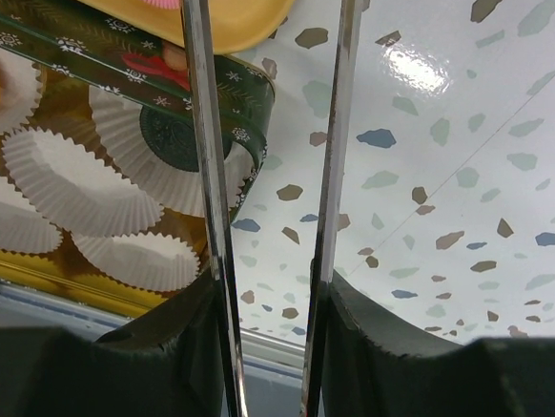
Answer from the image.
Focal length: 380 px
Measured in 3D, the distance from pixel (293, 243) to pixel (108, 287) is 13 cm.
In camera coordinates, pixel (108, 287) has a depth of 26 cm.
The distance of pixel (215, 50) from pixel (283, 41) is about 3 cm.
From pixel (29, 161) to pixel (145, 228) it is 7 cm.
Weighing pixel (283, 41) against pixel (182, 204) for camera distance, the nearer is pixel (283, 41).
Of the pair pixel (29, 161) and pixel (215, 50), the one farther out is pixel (29, 161).
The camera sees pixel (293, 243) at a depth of 26 cm.
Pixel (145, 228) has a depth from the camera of 21 cm.
